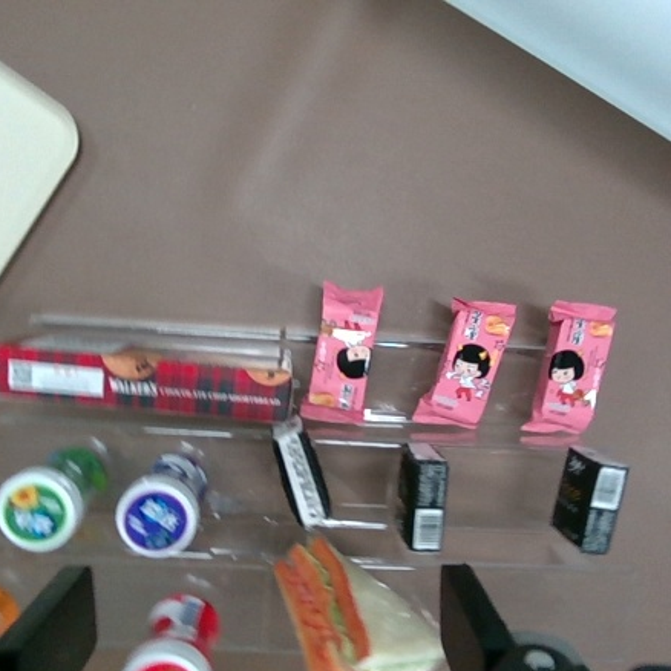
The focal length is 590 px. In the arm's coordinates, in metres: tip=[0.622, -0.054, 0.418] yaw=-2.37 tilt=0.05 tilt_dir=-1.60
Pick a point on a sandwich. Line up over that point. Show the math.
Sandwich: at (373, 651)
Where the gripper would land: (286, 398)
Offset right in the image ≈ 0.049 m
Offset up in the image ≈ -0.130 m
Image right, in the arm's axes = (cos(yaw), sin(yaw)) = (cos(-2.37), sin(-2.37)) = (-0.717, -0.697)
Image up, in the arm's axes = (-sin(yaw), cos(yaw)) = (0.697, -0.717)
Move = offset right · image right + offset up · image up = 0.049 · (-0.717, -0.697) + (-0.130) · (0.697, -0.717) = (-0.126, 0.059) m
New position = tip + move = (0.622, -0.054) + (-0.126, 0.059) = (0.496, 0.005) m
Distance to move = √((-0.126)² + 0.059²) = 0.139 m
Lined up to begin with (within 0.02 m)? 0.139 ≥ 0.02, so no
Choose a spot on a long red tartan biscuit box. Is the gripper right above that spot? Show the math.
Long red tartan biscuit box: at (69, 368)
Where the gripper would land: (286, 398)
Offset right in the image ≈ -0.167 m
Offset up in the image ≈ 0.028 m
Image right, in the arm's axes = (cos(yaw), sin(yaw)) = (cos(-2.37), sin(-2.37)) = (-0.717, -0.697)
Image up, in the arm's axes = (-sin(yaw), cos(yaw)) = (0.697, -0.717)
Move = offset right · image right + offset up · image up = -0.167 · (-0.717, -0.697) + 0.028 · (0.697, -0.717) = (0.139, 0.096) m
New position = tip + move = (0.622, -0.054) + (0.139, 0.096) = (0.761, 0.042) m
Distance to move = √(0.139² + 0.096²) = 0.169 m
Lined up (within 0.02 m)? 0.169 ≥ 0.02, so no
